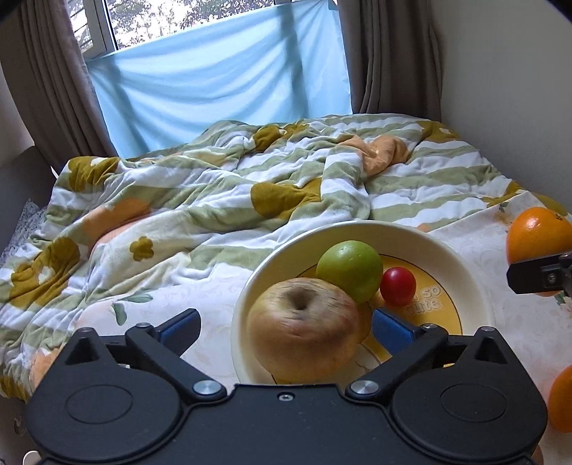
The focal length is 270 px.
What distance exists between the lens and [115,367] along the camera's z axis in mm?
60

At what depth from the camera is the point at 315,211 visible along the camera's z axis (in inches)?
20.20

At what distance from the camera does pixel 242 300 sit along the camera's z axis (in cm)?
19.9

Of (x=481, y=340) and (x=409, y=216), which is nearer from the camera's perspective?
(x=481, y=340)

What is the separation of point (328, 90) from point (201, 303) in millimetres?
1316

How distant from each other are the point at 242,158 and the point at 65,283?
72.4 centimetres

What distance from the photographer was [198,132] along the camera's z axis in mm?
1240

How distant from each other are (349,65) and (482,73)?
24.24 inches

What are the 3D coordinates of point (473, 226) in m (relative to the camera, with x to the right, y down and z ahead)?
(0.226, -0.029, 0.264)

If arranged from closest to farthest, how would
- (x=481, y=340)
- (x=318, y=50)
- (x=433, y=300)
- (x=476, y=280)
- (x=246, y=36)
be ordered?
(x=481, y=340) → (x=476, y=280) → (x=433, y=300) → (x=246, y=36) → (x=318, y=50)

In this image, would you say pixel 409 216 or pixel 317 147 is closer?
pixel 409 216

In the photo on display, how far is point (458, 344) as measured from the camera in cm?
8.1

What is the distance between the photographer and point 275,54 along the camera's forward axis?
1.029 m

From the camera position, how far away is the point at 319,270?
0.193 metres

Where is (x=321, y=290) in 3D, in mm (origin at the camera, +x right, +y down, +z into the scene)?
(22, 25, 163)

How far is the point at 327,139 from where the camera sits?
2.682ft

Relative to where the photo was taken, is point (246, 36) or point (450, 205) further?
point (246, 36)

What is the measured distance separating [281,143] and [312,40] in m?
0.660

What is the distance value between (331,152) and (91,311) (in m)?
0.668

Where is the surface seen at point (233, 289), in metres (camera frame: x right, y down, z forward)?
(-0.052, 0.038, 0.259)

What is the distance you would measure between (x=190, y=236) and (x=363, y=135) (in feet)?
2.275

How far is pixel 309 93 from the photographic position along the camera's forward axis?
1.187 meters

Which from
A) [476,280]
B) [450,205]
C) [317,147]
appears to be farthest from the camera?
[317,147]
